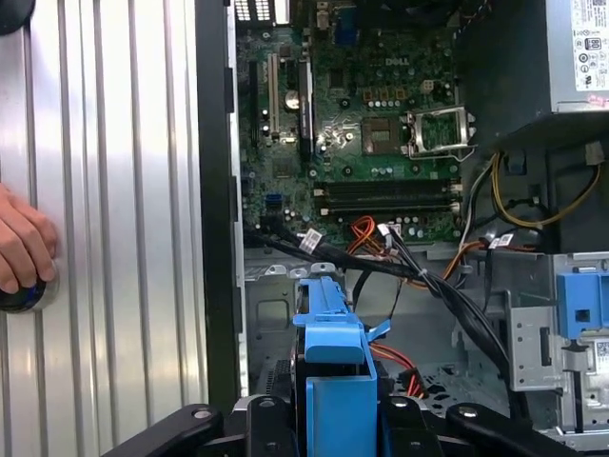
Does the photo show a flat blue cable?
No.

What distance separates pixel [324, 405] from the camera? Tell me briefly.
Roughly 4.3 in.

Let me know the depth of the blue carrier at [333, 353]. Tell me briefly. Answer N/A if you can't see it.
That's 4.5 in.

